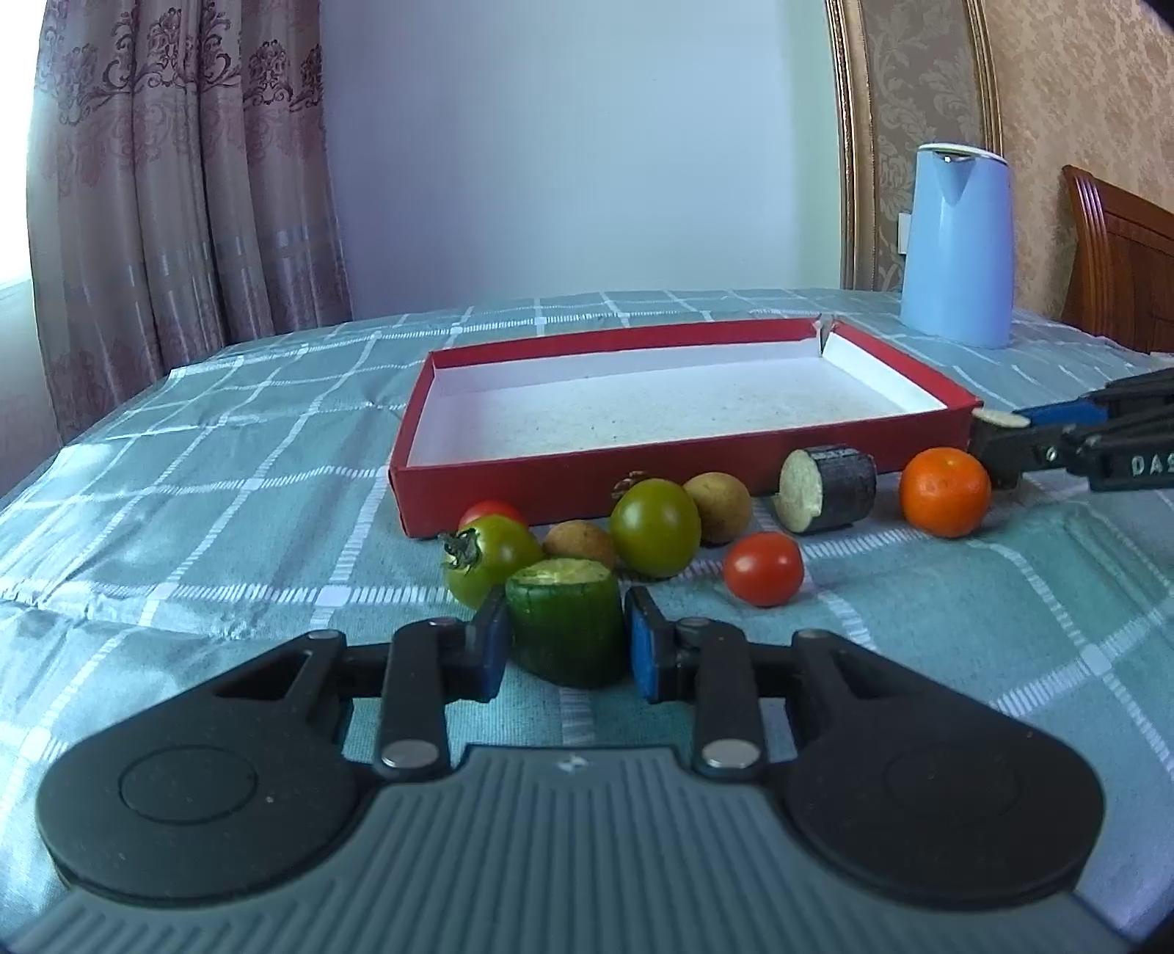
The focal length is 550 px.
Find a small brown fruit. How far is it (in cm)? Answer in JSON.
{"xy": [577, 538], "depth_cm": 18.8}
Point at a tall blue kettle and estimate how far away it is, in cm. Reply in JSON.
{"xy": [960, 260], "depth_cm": 46.4}
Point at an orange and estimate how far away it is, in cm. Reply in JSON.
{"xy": [943, 492], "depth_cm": 19.1}
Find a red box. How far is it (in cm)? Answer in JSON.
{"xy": [540, 425], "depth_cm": 32.3}
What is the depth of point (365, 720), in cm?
13.6
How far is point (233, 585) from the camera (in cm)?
19.8
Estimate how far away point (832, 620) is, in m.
0.158
